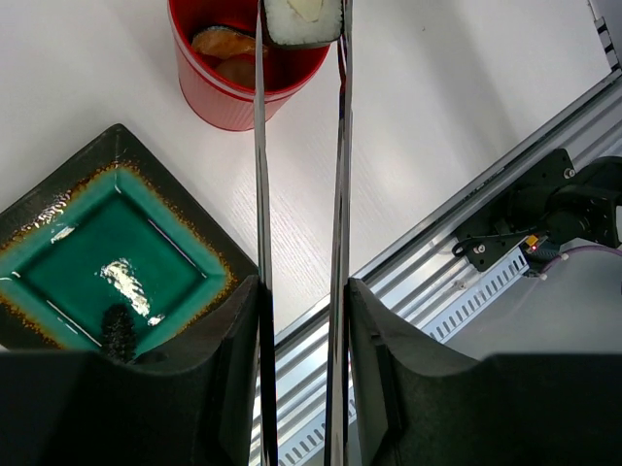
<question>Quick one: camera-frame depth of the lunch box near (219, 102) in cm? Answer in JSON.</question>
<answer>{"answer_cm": 28.8}</answer>
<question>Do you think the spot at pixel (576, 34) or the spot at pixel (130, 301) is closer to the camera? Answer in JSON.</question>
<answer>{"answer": "spot at pixel (130, 301)"}</answer>
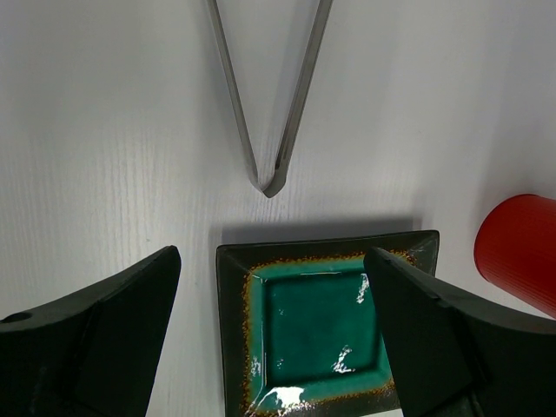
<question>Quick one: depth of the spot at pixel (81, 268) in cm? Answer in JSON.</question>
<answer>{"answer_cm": 27.7}</answer>
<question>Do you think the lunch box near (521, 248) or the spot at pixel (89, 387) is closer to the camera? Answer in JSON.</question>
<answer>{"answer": "spot at pixel (89, 387)"}</answer>
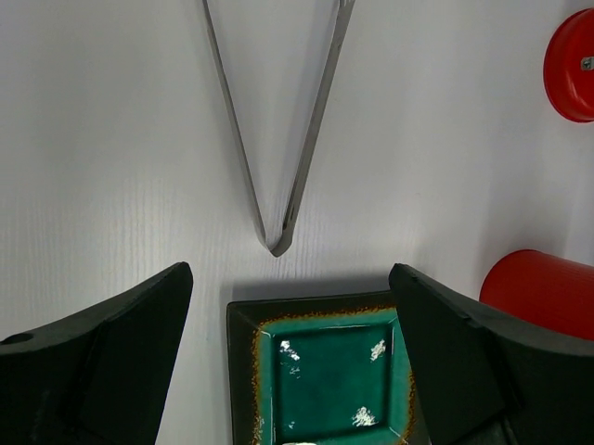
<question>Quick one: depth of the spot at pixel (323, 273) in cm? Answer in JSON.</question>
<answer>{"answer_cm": 34.7}</answer>
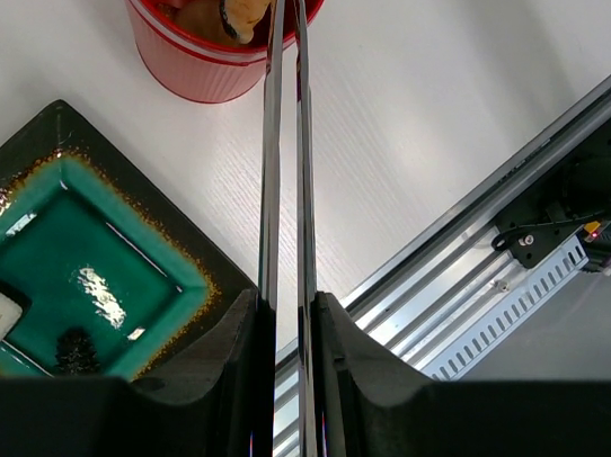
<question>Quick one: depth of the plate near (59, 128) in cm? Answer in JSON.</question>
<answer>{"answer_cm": 30.3}</answer>
